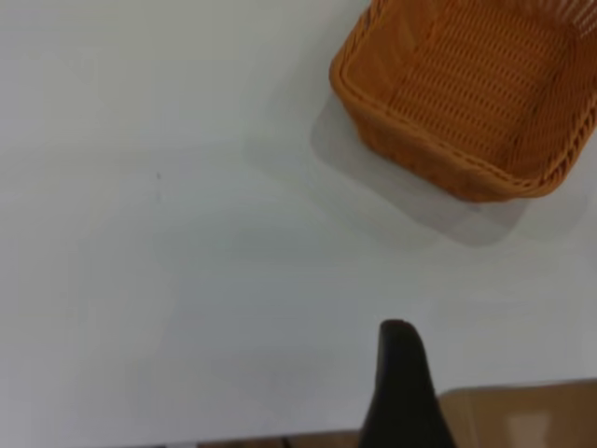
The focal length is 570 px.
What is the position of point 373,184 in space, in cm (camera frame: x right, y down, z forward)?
(6.3, -4.3, 52.1)

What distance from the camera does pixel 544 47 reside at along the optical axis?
56.9 cm

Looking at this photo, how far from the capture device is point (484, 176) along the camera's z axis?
0.416 m

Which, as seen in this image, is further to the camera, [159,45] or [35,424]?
[159,45]

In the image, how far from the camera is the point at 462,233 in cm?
50.5

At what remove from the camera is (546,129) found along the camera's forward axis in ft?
1.624

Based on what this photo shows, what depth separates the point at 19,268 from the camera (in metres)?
0.474

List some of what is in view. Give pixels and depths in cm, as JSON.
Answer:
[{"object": "basket", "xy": [465, 94], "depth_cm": 54.7}]

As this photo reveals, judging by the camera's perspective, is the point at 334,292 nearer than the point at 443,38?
Yes

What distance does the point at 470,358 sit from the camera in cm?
46.2

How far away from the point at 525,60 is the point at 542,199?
144mm

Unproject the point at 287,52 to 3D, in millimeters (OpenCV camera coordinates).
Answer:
(-17, -179, 576)

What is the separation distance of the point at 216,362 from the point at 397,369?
0.363 meters

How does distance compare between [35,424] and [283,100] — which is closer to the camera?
[35,424]

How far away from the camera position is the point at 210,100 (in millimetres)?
549

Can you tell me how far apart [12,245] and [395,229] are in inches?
12.77

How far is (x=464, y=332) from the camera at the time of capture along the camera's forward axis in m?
0.470

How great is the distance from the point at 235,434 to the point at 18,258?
0.758ft
